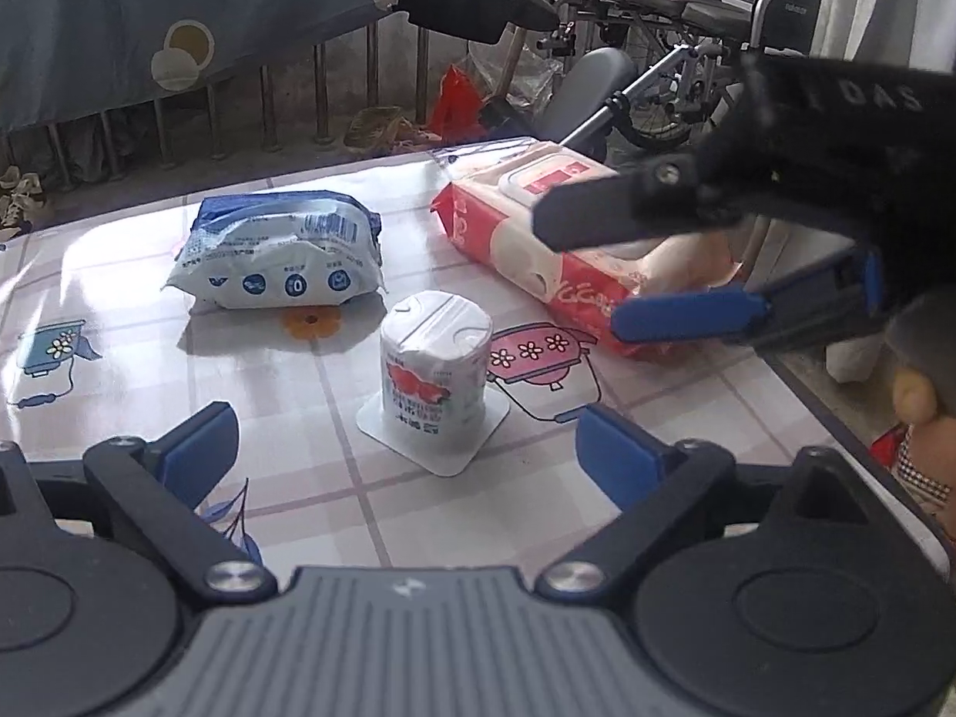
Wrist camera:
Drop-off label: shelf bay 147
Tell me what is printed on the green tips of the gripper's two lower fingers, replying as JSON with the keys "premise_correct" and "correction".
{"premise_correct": false, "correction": "The tips of the two lower fingers are blue, not green, and no print is visible on them."}
Estimate the actual length of the blue-and-white soft pack seen at (279, 256). [inches] Round it. Just the number.
5
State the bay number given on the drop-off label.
Bay 147
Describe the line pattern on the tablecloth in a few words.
Crossing plaid-like stripes
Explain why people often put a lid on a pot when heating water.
A lid traps heat and steam, so the water boils sooner and uses less energy.
Find the distance between the blue-and-white soft pack seen at (279, 256) and the item seen at (672, 13). [inches] Round it. Just the number.
38
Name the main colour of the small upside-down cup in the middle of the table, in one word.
White
